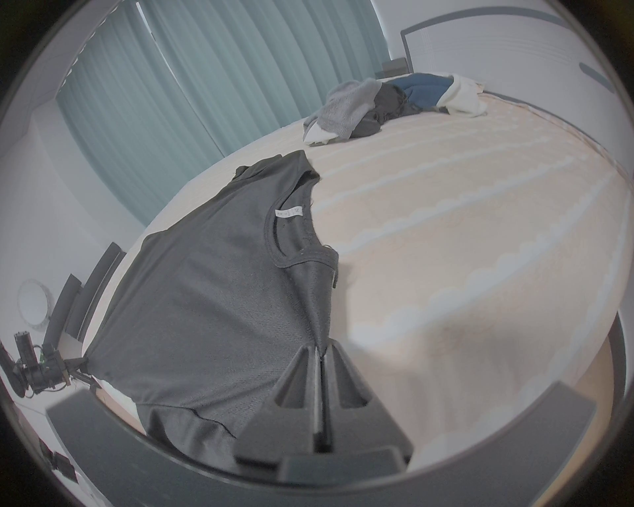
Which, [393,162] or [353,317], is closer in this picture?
[353,317]

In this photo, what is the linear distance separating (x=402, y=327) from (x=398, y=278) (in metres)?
0.033

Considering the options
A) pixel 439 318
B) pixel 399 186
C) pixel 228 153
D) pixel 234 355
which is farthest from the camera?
pixel 228 153

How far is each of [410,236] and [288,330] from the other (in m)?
0.112

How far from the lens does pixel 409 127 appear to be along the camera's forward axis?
0.276 meters

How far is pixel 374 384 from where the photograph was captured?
0.243 feet

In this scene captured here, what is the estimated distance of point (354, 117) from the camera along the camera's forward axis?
0.918 feet

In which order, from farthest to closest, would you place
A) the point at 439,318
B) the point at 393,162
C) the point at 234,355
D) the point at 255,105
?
the point at 255,105 > the point at 393,162 > the point at 234,355 > the point at 439,318

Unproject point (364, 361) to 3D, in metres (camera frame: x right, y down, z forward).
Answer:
(0.027, 0.060, 0.084)

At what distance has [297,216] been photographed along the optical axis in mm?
181

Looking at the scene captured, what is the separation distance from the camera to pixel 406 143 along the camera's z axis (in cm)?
23.1

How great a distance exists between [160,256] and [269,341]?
31.6 centimetres

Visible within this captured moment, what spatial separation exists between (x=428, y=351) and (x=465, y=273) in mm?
56

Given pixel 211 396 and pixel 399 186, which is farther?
pixel 399 186

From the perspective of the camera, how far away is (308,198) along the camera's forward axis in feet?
0.682

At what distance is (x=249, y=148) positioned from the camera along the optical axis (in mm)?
783

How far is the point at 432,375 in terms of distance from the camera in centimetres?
6.5

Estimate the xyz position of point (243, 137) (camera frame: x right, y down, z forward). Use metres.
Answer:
(-0.648, -1.023, 1.264)

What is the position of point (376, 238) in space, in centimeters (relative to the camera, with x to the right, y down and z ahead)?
(4.9, -1.2, 13.4)

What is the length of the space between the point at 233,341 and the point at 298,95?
5.429ft

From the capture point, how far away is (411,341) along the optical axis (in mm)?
81

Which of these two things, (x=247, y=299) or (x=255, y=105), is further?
(x=255, y=105)

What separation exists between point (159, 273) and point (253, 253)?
8.08 inches
